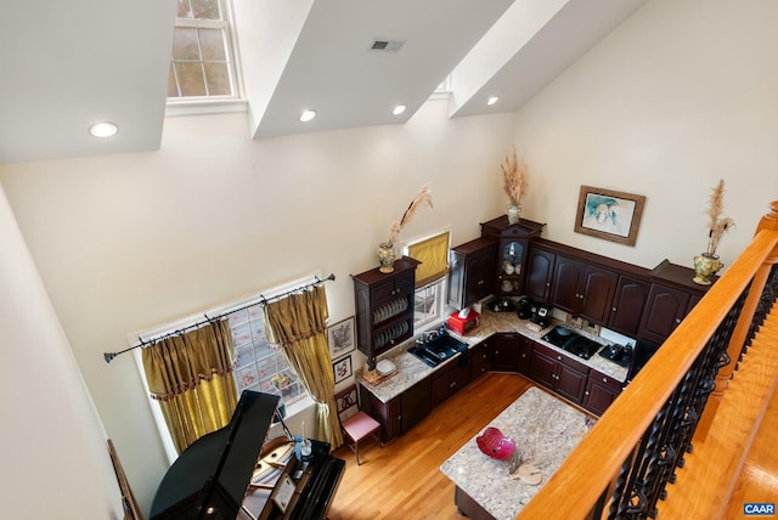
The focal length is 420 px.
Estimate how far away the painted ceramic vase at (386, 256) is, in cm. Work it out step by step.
Edges: (386, 242), (386, 273)
Physical span ≈ 37.4 cm
Apparent span = 273 - 242 = 31 px
Distance from the camera = focal length · physical span / apparent span = 420 · 37.4 / 31 = 506.7 cm
